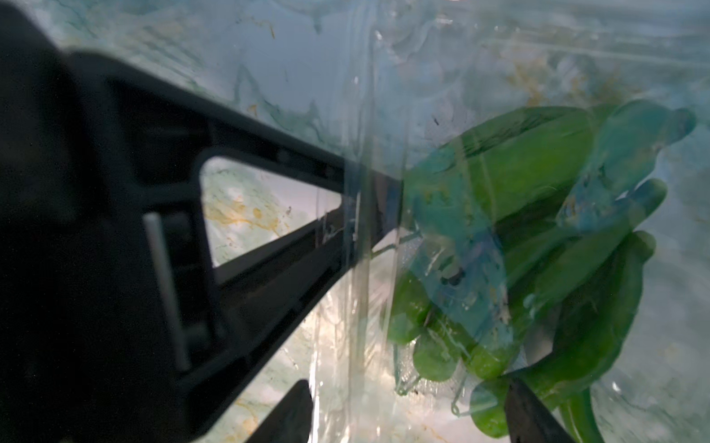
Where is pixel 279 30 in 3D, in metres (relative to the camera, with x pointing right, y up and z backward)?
(-0.035, 0.085, -0.151)

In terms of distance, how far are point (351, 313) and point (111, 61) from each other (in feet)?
0.425

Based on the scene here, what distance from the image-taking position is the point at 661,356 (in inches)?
4.84

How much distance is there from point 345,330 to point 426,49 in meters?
0.134

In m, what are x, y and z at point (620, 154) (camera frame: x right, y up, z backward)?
(0.094, 0.022, -0.094)

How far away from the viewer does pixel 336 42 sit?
14.5cm

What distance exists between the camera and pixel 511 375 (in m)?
0.108

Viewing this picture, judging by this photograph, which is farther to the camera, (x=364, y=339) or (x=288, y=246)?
(x=364, y=339)

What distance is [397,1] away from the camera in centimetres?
13.7

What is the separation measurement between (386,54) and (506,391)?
0.144 meters

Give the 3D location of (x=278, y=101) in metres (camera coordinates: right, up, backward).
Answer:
(-0.036, 0.055, -0.154)

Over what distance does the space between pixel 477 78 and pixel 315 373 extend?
0.160 m

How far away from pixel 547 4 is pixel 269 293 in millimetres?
156

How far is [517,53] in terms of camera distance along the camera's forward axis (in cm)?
12.7

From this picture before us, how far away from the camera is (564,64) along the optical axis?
0.402ft

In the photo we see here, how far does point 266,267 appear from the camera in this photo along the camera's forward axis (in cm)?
9.6

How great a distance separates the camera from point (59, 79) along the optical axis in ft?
0.152

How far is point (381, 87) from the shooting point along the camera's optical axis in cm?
14.2

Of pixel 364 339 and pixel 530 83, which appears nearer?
pixel 530 83

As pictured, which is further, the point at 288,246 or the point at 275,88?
the point at 275,88

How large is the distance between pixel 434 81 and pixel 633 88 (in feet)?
0.287
